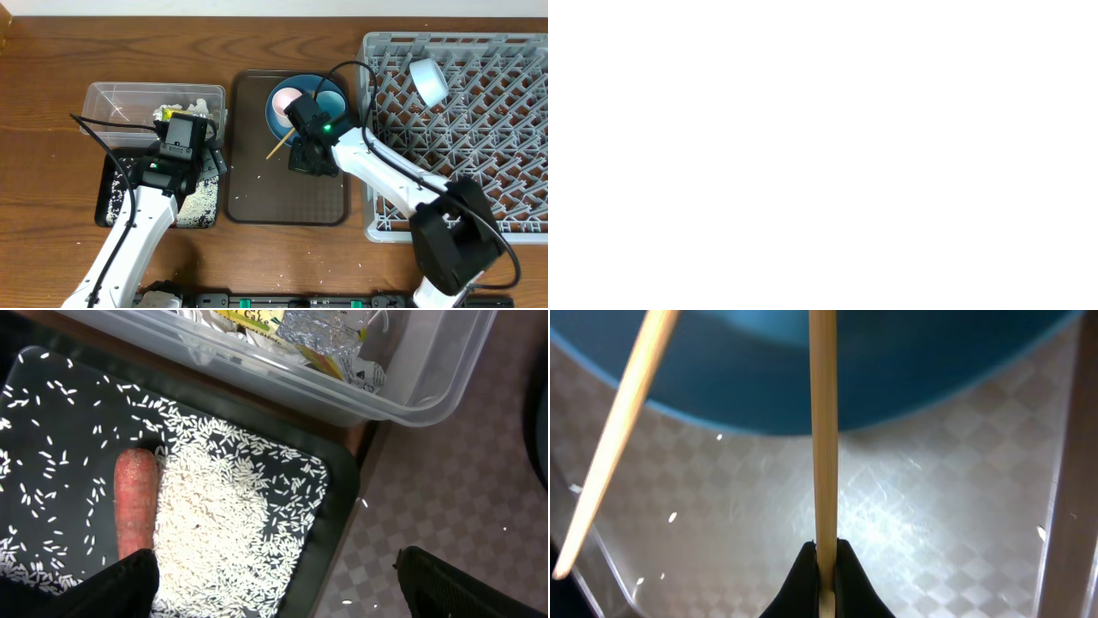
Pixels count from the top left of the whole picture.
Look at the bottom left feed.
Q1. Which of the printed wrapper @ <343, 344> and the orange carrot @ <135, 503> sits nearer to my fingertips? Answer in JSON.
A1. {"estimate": "orange carrot"}

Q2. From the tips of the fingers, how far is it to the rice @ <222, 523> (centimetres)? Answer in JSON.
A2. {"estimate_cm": 11.6}

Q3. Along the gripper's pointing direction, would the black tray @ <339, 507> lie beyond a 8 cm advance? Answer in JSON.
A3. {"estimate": true}

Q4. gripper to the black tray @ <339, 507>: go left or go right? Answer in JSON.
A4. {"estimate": "right"}

